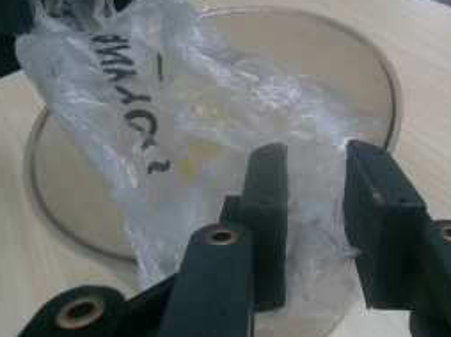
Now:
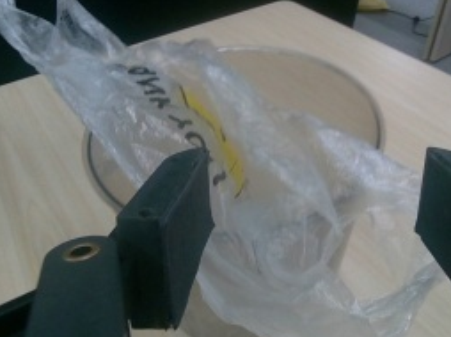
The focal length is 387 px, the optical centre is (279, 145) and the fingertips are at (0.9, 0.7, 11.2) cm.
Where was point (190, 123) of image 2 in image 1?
[148, 98]
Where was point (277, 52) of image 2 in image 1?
[270, 11]
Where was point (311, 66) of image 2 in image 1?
[312, 24]
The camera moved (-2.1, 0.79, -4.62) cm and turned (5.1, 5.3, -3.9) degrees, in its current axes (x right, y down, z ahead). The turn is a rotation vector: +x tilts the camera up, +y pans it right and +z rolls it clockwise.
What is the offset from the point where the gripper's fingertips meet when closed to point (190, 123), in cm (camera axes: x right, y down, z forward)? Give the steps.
Match in image 1: (148, 98)
Lens distortion: small
Without the rotation = (148, 98) rotated by (-5.1, -5.3, 3.9) degrees = (110, 121)
Disparity in x = 110 - 190 = -80 px
Pixels from centre = 110 - 279 = -169 px
Depth = (focal length × move right - pixels from centre × move ahead) / disparity = (387 × (-2.1) - (-169) × (-4.62)) / (-80) = (-812.7 - 780.78) / (-80) = -1593.48 / (-80) = 19.9 cm
Right of the camera = (x - centre x) × depth / focal length = (190 - 279) × 19.9 / 387 = -4.6 cm
Down from the camera = (y - centre y) × depth / focal length = (123 - 145) × 19.9 / 387 = -1.1 cm
From the fingertips = (right, down, depth) - fingertips = (-4.6, -1.1, 19.9) - (0.9, 0.7, 11.2) = (-5.5, -1.8, 8.7) cm
If I closed now, would that point be between the fingertips? no
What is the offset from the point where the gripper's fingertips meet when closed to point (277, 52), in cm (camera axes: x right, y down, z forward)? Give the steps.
Match in image 1: (270, 11)
Lens distortion: small
Without the rotation = (270, 11) rotated by (-5.1, -5.3, 3.9) degrees = (243, 46)
Disparity in x = 243 - 277 = -34 px
Pixels from centre = 243 - 279 = -36 px
Depth = (focal length × move right - pixels from centre × move ahead) / disparity = (387 × (-2.1) - (-36) × (-4.62)) / (-34) = (-812.7 - 166.32) / (-34) = -979.02 / (-34) = 28.8 cm
Right of the camera = (x - centre x) × depth / focal length = (277 - 279) × 28.8 / 387 = -0.1 cm
Down from the camera = (y - centre y) × depth / focal length = (52 - 145) × 28.8 / 387 = -6.9 cm
From the fingertips = (right, down, depth) - fingertips = (-0.1, -6.9, 28.8) - (0.9, 0.7, 11.2) = (-1.0, -7.6, 17.6) cm
If I closed now, would that point be between the fingertips? no
